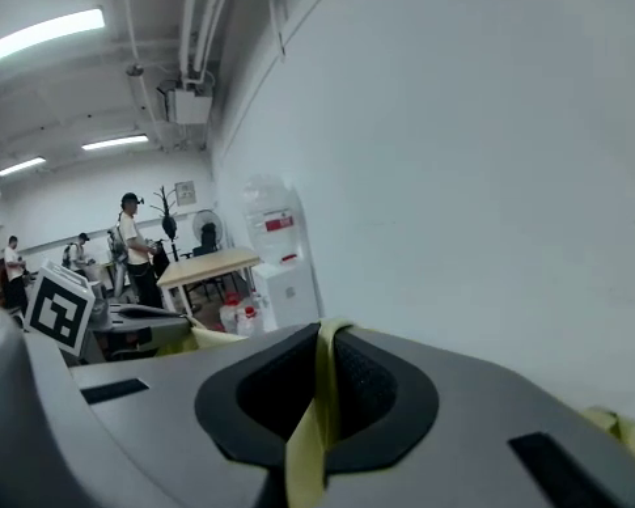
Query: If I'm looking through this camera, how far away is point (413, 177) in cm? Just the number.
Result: 50.1
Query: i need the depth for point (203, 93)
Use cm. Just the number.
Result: 185.2
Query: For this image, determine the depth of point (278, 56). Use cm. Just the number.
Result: 86.1
